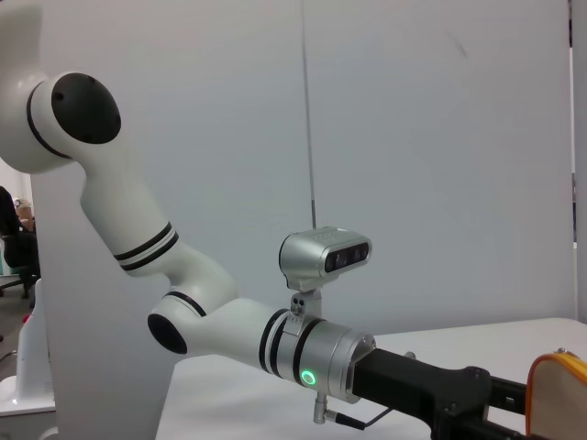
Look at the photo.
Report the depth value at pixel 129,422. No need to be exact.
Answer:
Around 84 cm.
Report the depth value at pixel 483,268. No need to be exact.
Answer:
Around 88 cm.
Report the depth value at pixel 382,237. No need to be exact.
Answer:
Around 85 cm.
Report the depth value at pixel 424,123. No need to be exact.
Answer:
Around 83 cm.
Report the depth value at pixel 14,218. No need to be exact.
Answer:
Around 279 cm.
